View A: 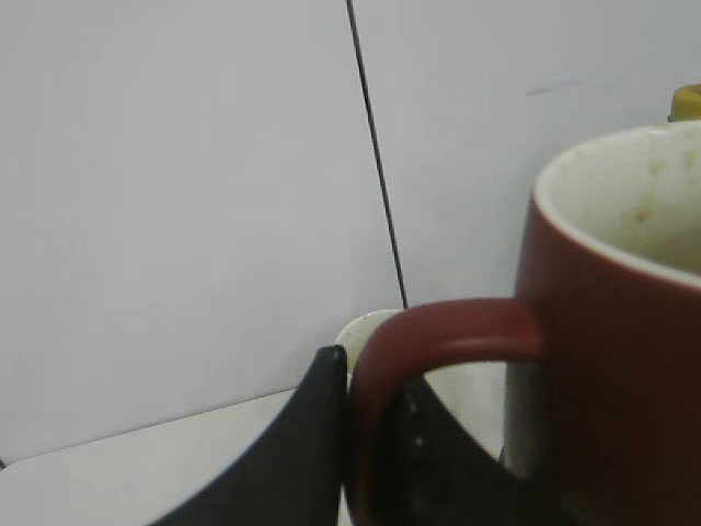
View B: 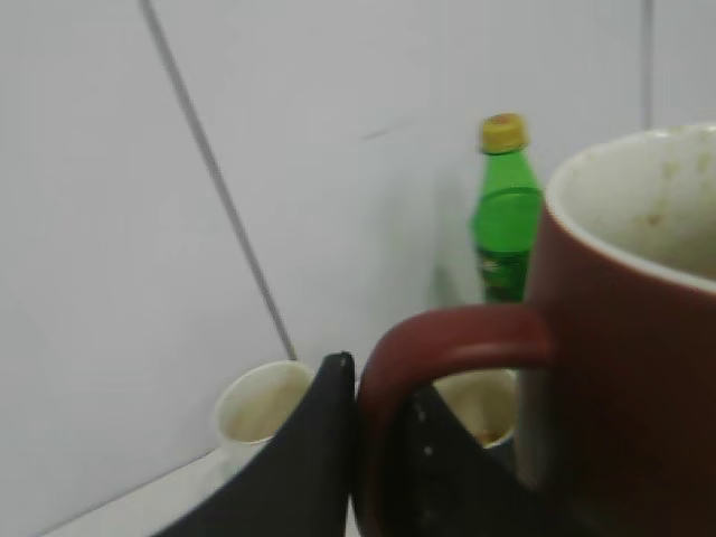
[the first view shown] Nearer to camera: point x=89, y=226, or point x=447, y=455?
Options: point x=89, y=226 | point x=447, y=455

point x=447, y=455

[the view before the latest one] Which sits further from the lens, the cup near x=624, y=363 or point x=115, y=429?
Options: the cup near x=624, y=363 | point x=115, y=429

point x=115, y=429

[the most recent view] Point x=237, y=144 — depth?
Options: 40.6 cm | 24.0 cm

40.6 cm

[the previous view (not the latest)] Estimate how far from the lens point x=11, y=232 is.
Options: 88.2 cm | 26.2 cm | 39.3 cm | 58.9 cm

39.3 cm

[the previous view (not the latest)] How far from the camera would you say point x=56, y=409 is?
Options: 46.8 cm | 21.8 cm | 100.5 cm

46.8 cm

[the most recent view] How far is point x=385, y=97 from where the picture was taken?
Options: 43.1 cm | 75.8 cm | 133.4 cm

43.1 cm

